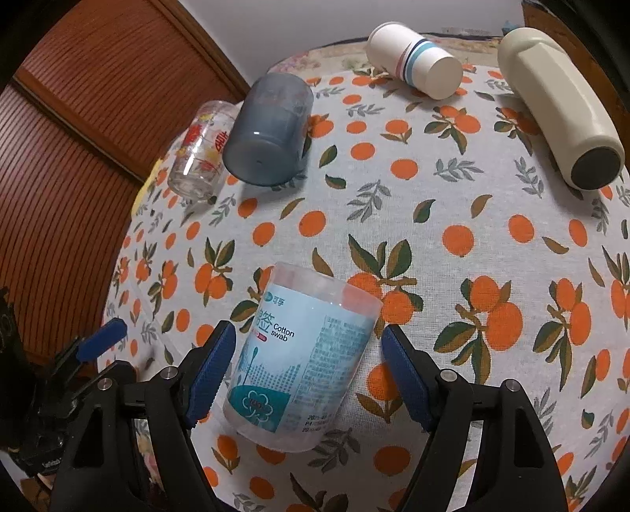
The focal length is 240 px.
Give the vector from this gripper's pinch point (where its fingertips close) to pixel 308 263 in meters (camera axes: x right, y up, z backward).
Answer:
(-0.001, 0.035, -0.034)

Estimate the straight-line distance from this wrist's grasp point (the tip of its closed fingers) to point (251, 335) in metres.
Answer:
0.039

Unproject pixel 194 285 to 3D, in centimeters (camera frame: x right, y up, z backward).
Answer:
(-10.3, -2.1, -20.3)

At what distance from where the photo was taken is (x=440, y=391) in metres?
0.068

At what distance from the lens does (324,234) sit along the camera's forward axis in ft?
0.547

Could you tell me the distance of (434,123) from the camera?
0.537ft

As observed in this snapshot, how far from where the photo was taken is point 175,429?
0.047 m

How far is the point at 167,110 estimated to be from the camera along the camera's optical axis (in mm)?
684

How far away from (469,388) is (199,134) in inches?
11.09

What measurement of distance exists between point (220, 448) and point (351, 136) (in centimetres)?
28.0

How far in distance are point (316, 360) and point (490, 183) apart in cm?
16.1

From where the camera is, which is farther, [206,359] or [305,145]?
[305,145]

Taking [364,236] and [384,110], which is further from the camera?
[384,110]

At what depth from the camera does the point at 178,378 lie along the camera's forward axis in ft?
0.229

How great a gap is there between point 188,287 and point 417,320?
7.56 inches

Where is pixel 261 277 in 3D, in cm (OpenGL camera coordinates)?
(-3.4, -1.1, -17.5)

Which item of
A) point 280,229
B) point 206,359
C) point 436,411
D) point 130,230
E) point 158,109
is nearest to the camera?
point 436,411

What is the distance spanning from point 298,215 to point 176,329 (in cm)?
15.0

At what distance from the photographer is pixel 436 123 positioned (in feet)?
0.534

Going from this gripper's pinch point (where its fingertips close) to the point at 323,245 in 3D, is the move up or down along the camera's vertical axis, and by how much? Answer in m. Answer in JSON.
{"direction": "up", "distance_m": 0.047}

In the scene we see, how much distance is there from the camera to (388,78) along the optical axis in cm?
20.8

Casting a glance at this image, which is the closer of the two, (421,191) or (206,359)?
(206,359)

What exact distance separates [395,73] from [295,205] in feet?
0.566

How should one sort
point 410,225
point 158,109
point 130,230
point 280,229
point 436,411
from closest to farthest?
point 436,411 → point 410,225 → point 280,229 → point 130,230 → point 158,109

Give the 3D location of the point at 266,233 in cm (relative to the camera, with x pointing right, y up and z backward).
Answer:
(-3.3, 2.2, -18.9)

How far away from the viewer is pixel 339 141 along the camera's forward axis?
196 mm

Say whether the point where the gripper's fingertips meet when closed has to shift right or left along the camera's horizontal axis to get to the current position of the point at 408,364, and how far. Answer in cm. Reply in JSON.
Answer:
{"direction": "right", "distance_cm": 3.9}
